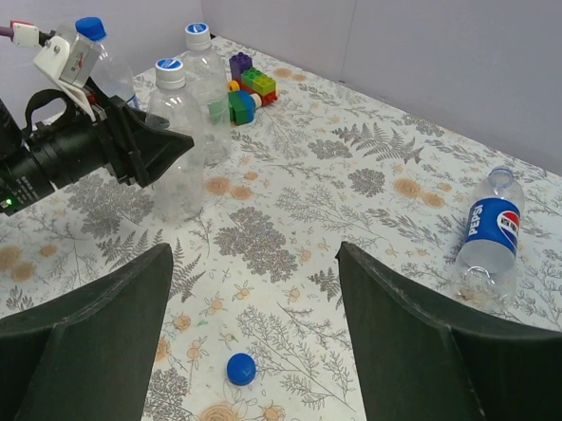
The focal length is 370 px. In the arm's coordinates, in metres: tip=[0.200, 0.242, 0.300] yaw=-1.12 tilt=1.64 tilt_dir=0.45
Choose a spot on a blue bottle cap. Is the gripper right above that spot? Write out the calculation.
Blue bottle cap: pixel (242, 366)
Going straight down, the gripper lands: below the image
Offset right in the image ≈ -0.024 m
Offset up in the image ≈ 0.054 m
Image right, in the arm's axes = (cos(yaw), sin(yaw)) = (cos(-1.12), sin(-1.12)) = (0.436, -0.900)
Image up, in the arm's axes = (-sin(yaw), cos(yaw)) = (0.900, 0.436)
Move = offset right × image right + offset up × image up = -0.024 × (0.436, -0.900) + 0.054 × (0.900, 0.436) = (0.038, 0.045) m
Goal = tip + move = (0.200, 0.242) + (0.038, 0.045) = (0.238, 0.287) m
Distance to move = √(0.038² + 0.045²) = 0.059 m
Lined up (within 0.02 m)? 0.059 ≥ 0.02, so no
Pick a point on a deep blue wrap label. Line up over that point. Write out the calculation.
Deep blue wrap label: pixel (493, 221)
Going straight down, the gripper lands: below the image
Offset right in the image ≈ 0.273 m
Offset up in the image ≈ 0.202 m
Image right, in the arm's axes = (cos(yaw), sin(yaw)) = (cos(-1.12), sin(-1.12)) = (0.436, -0.900)
Image up, in the arm's axes = (-sin(yaw), cos(yaw)) = (0.900, 0.436)
Move = offset right × image right + offset up × image up = 0.273 × (0.436, -0.900) + 0.202 × (0.900, 0.436) = (0.301, -0.158) m
Goal = tip + move = (0.200, 0.242) + (0.301, -0.158) = (0.501, 0.084) m
Distance to move = √(0.301² + (-0.158)²) = 0.340 m
Lined up before moving (within 0.02 m)? 0.340 ≥ 0.02, so no
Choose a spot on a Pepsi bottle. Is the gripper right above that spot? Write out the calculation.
Pepsi bottle: pixel (484, 273)
Going straight down, the gripper lands: below the image
Offset right in the image ≈ 0.261 m
Offset up in the image ≈ 0.155 m
Image right, in the arm's axes = (cos(yaw), sin(yaw)) = (cos(-1.12), sin(-1.12)) = (0.436, -0.900)
Image up, in the arm's axes = (-sin(yaw), cos(yaw)) = (0.900, 0.436)
Move = offset right × image right + offset up × image up = 0.261 × (0.436, -0.900) + 0.155 × (0.900, 0.436) = (0.253, -0.167) m
Goal = tip + move = (0.200, 0.242) + (0.253, -0.167) = (0.453, 0.075) m
Distance to move = √(0.253² + (-0.167)²) = 0.303 m
Lined up (within 0.02 m)? 0.303 ≥ 0.02, so no
